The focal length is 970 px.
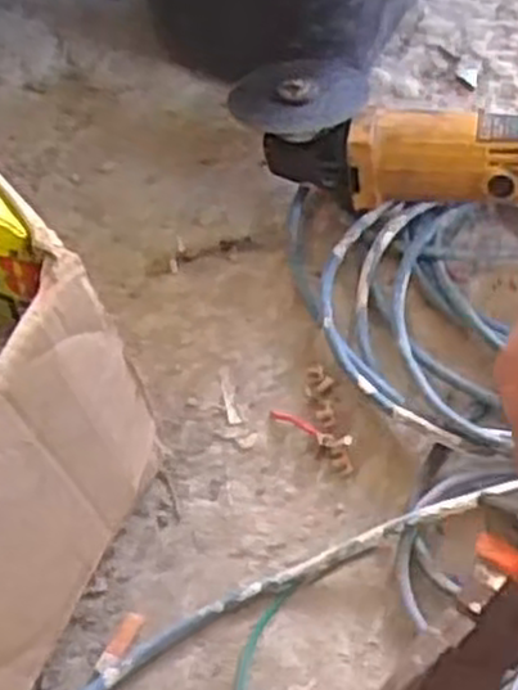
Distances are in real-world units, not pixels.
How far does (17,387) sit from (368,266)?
0.304 m

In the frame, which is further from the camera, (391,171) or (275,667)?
(391,171)

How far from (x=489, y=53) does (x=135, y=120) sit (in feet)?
0.972

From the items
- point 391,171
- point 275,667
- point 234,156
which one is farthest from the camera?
point 234,156

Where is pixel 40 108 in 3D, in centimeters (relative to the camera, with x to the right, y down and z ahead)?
(-16.8, -18.5, 79.1)

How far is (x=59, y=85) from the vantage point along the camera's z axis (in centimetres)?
80.6

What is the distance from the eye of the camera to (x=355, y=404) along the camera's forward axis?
635mm

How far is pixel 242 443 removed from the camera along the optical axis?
62.4 centimetres

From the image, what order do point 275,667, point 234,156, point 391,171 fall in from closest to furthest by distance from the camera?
1. point 275,667
2. point 391,171
3. point 234,156

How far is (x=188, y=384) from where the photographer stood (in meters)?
0.648

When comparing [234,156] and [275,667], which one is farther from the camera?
[234,156]

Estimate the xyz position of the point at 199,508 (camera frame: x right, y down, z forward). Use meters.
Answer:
(-0.035, 0.101, 0.606)

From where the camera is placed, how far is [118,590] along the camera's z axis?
58.2 centimetres

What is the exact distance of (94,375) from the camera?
1.605ft

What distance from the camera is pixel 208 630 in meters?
0.560

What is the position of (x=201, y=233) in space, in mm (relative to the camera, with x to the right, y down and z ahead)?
(-40, -81, 715)

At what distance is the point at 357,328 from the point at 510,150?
0.159 meters

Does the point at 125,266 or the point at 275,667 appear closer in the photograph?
the point at 275,667

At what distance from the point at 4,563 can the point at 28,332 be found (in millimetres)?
112

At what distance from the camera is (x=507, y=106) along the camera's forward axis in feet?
2.511

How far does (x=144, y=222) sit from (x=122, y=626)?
0.970ft

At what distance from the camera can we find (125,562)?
1.940 feet

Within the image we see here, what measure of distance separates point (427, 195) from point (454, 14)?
0.238 metres
